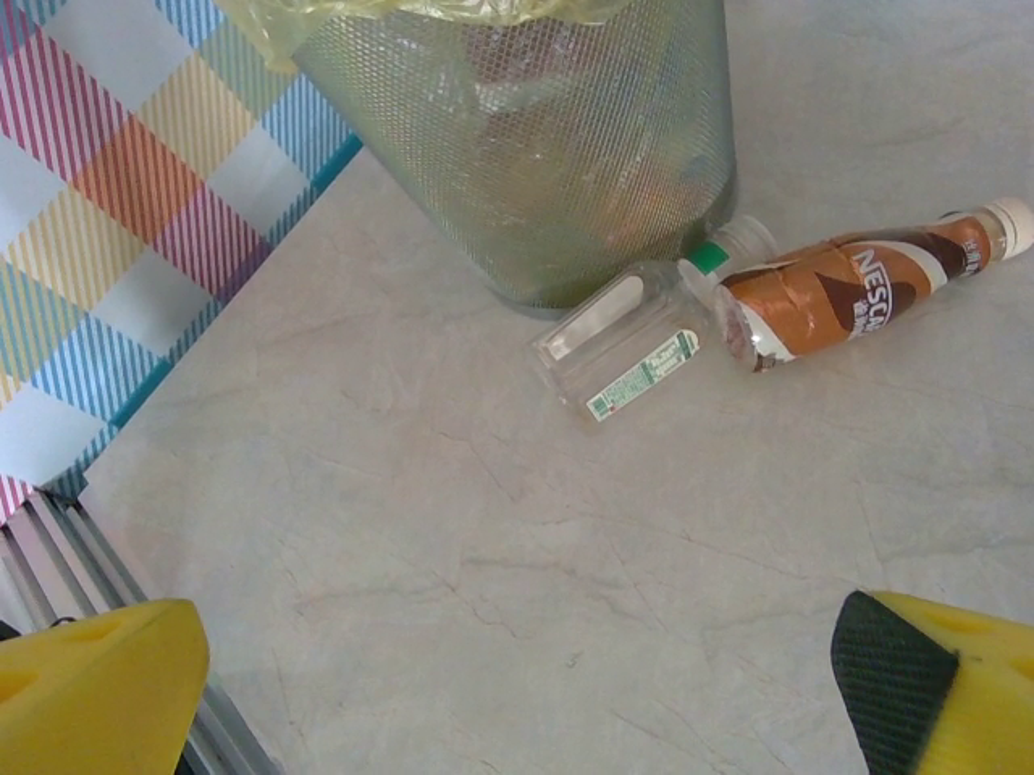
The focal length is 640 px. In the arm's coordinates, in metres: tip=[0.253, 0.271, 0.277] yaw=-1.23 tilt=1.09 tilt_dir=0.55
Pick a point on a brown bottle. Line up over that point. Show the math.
Brown bottle: at (857, 291)
Spot straight below the gripper: (731, 750)
Offset right in the image ~ 0.108 m
Offset up in the image ~ 0.199 m
Image right, in the arm's axes = (cos(yaw), sin(yaw)) = (cos(-1.23), sin(-1.23)) = (0.334, -0.942)
Image up, in the arm's axes = (-sin(yaw), cos(yaw)) = (0.942, 0.334)
Move = offset right * image right + offset up * image up = 0.108 * (0.334, -0.942) + 0.199 * (0.942, 0.334) = (0.224, -0.035) m
New position = tip + move = (0.253, 0.271) + (0.224, -0.035) = (0.477, 0.236) m
Distance to move = sqrt(0.224**2 + (-0.035)**2) = 0.227 m
Lined up already (within 0.02 m)? 0.227 >= 0.02, so no
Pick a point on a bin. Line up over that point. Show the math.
Bin: at (550, 146)
Spot straight below the gripper: (731, 750)
Offset right in the image ~ -0.020 m
Offset up in the image ~ 0.255 m
Image right, in the arm's axes = (cos(yaw), sin(yaw)) = (cos(-1.23), sin(-1.23)) = (0.334, -0.942)
Image up, in the arm's axes = (-sin(yaw), cos(yaw)) = (0.942, 0.334)
Move = offset right * image right + offset up * image up = -0.020 * (0.334, -0.942) + 0.255 * (0.942, 0.334) = (0.234, 0.104) m
New position = tip + move = (0.253, 0.271) + (0.234, 0.104) = (0.487, 0.375) m
Distance to move = sqrt(0.234**2 + 0.104**2) = 0.256 m
Lined up already (within 0.02 m)? 0.256 >= 0.02, so no
